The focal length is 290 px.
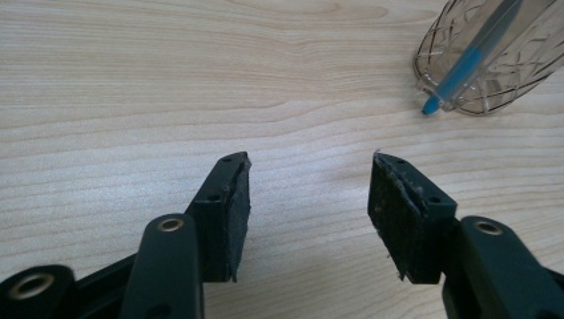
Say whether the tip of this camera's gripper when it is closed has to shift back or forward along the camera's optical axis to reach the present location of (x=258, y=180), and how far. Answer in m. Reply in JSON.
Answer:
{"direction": "forward", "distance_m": 0.022}

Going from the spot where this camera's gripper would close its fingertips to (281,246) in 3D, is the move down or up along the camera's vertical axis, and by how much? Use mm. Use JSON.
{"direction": "down", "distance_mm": 30}

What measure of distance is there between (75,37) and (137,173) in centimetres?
9.1

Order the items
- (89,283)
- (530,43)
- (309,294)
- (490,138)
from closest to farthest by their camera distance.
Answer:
(89,283) → (309,294) → (530,43) → (490,138)

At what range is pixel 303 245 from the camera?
0.124m

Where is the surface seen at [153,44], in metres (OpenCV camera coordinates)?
(-0.072, -0.065, 0.162)

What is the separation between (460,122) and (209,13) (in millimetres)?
176

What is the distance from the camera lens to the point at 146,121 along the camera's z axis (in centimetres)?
13.7

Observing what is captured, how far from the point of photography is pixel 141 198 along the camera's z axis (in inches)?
4.70

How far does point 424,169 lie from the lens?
0.519ft

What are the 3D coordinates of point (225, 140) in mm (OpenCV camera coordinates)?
(-27, -9, 141)

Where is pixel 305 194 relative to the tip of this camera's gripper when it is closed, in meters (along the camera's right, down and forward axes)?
(0.001, 0.010, 0.023)

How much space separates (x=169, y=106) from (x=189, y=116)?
11mm

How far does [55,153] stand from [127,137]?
2.8cm

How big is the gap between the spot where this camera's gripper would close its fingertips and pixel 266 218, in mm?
29

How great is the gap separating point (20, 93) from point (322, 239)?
0.500 feet

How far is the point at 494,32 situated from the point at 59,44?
0.211 m

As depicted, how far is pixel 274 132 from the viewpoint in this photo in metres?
0.150

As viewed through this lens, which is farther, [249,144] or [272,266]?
[249,144]

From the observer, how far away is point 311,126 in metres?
0.156

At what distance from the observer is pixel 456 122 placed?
7.18 inches

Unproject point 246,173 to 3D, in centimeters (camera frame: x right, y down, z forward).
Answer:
(-1.2, 0.5, 10.1)

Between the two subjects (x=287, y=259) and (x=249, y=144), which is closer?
(x=287, y=259)

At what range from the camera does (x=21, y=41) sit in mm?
145

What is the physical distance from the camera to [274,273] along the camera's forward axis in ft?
0.380

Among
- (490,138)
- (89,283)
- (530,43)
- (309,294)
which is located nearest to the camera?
(89,283)
